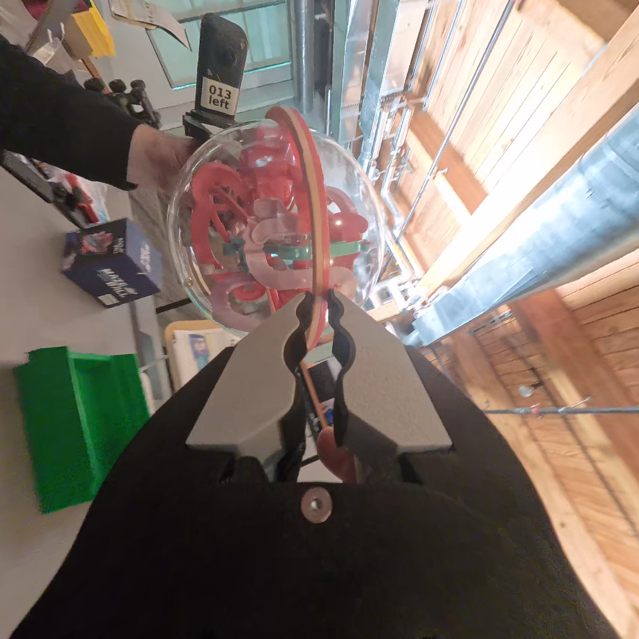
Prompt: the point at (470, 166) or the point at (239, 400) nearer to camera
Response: the point at (239, 400)

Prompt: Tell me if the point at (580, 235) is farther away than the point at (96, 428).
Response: yes

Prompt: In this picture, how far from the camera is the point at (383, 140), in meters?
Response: around 3.41 meters

